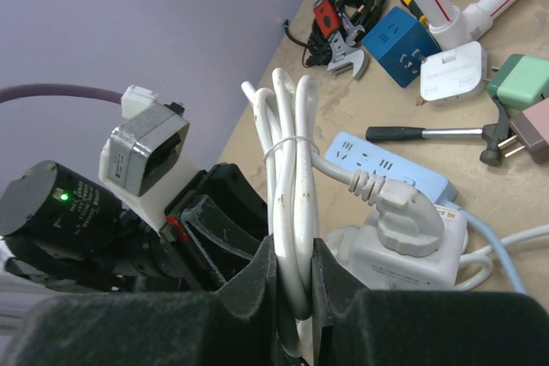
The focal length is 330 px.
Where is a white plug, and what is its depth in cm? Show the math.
Location: (452, 69)
Endpoints: (421, 79), (486, 66)
Span in pixels = √((486 − 421)² + (79 − 66)²) = 66 px
Actual span ≈ 6.6 cm
Distance from the camera = focal length × actual span / span in pixels = 330 × 6.6 / 66 = 33.0 cm
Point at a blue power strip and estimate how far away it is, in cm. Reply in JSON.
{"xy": [354, 154], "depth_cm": 39.5}
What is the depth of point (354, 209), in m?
0.399
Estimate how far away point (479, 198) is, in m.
0.298
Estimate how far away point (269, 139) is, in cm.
14.5
